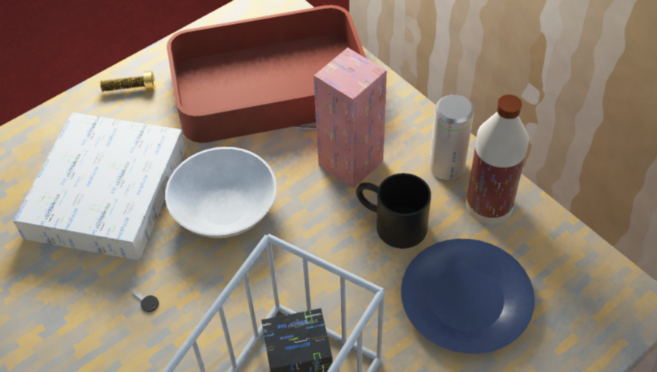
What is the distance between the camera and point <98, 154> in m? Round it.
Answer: 1.3
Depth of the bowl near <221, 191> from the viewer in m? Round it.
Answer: 1.3
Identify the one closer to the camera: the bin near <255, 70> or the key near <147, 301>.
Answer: key
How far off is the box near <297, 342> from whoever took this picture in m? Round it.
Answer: 1.0
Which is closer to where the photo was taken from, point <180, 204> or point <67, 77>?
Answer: point <180, 204>
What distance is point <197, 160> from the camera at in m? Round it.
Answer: 1.3
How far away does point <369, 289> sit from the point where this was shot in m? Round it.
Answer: 1.0
